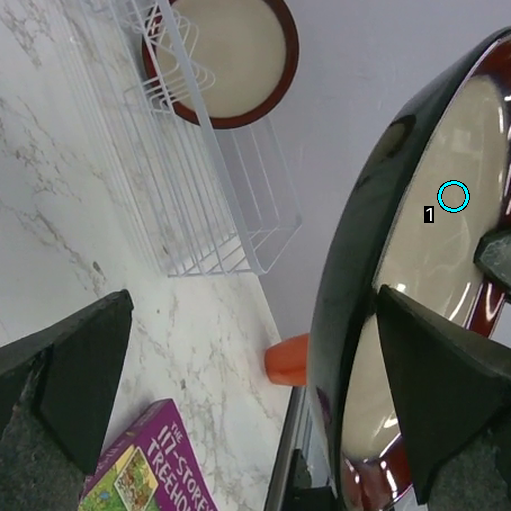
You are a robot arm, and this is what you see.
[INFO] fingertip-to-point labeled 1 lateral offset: 3.8 in right
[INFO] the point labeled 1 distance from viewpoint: 8.2 in
